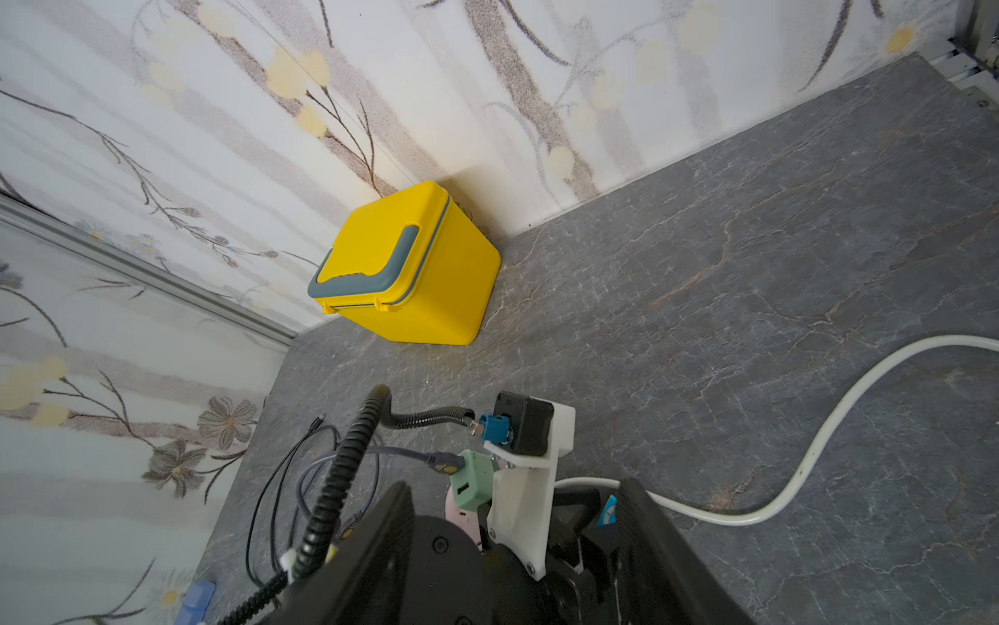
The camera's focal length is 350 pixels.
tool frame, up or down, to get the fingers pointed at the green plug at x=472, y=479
Down
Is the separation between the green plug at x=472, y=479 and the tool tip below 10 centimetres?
No
